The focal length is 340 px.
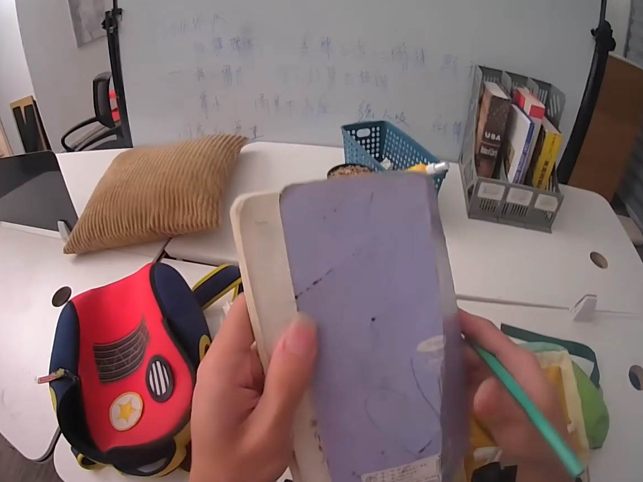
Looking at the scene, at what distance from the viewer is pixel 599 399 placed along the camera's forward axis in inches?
12.85

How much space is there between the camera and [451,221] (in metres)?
0.737

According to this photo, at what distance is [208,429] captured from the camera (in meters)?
0.146

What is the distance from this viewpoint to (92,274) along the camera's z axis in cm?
62.3

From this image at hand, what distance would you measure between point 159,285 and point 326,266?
37.3 centimetres

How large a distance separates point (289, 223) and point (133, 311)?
0.447 metres

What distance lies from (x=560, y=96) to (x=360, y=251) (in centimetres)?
81.6

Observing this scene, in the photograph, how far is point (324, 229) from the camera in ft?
0.555

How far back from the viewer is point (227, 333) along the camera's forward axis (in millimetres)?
160

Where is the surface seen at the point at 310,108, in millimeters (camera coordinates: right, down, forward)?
(-30, -369, 904)

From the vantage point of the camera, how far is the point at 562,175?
2.640 feet

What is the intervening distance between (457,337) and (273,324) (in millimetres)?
132

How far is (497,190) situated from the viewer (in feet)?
2.205

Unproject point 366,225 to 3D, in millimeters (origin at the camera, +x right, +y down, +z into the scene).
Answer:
(23, -8, 173)

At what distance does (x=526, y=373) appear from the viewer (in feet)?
0.578

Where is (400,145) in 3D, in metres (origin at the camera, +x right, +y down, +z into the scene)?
(0.197, -0.241, 0.819)

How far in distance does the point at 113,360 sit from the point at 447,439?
474mm

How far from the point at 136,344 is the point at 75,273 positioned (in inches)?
12.96
